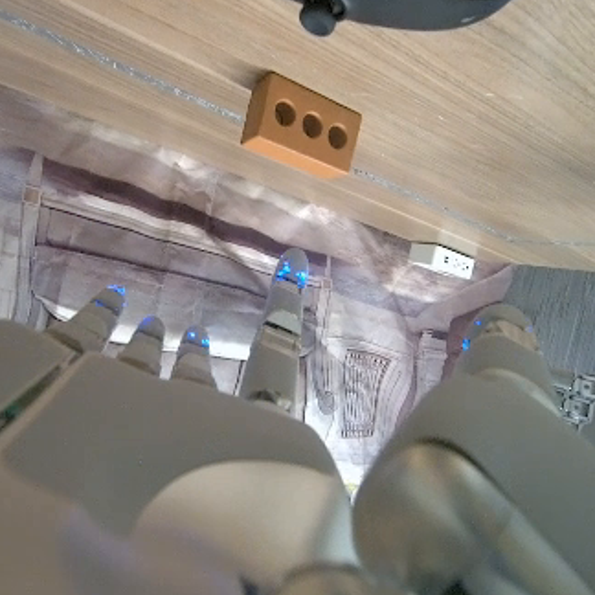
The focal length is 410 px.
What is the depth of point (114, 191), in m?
0.642
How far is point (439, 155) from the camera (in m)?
0.424
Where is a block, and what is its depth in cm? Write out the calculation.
Location: (300, 120)
Edges: (248, 105), (355, 148)
Apparent size = √((355 - 248)² + (148 - 105)²) = 115 px
Actual size ≈ 10.6 cm
Depth = focal length × actual size / apparent size = 410 × 10.6 / 115 = 37.8 cm
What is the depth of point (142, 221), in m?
0.662
